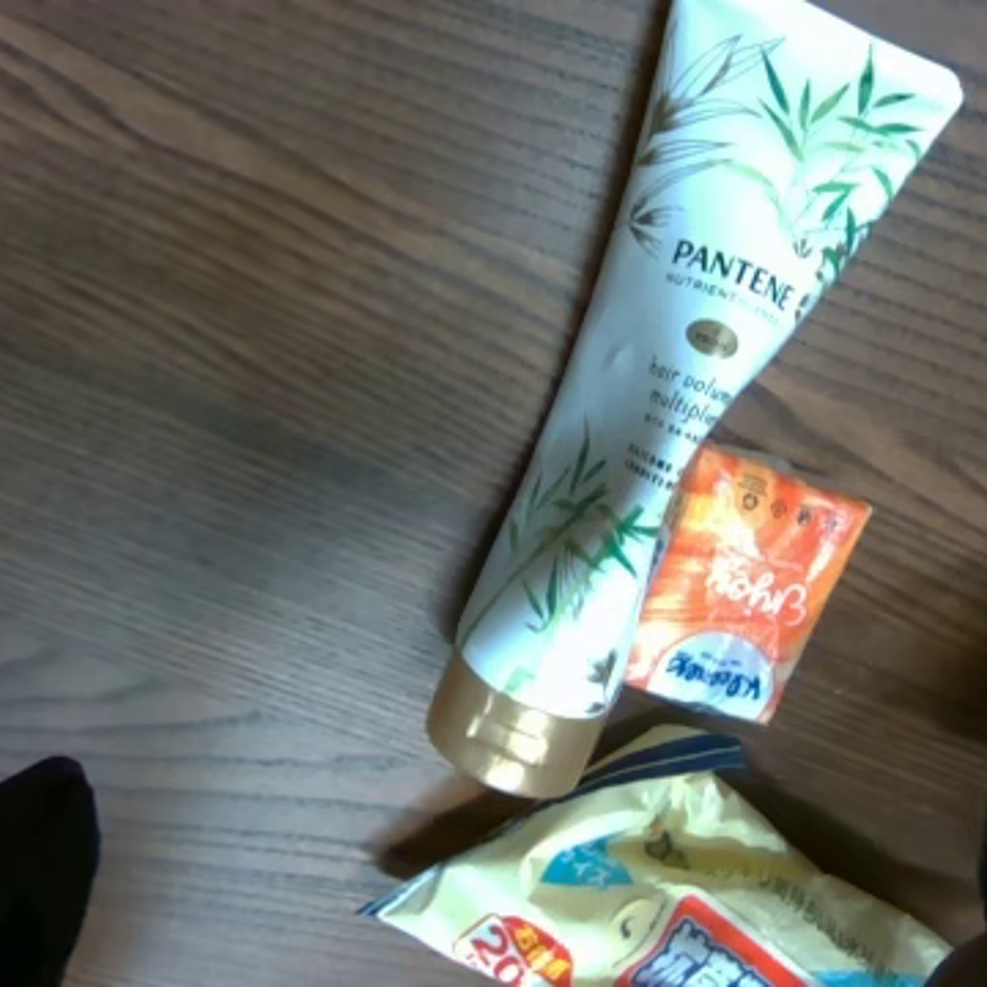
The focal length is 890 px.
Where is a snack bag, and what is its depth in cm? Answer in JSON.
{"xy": [769, 533], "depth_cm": 24.4}
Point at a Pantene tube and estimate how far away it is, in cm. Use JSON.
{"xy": [799, 111], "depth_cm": 20.8}
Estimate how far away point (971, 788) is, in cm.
32.0
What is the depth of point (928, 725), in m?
0.309
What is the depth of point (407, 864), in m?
0.309
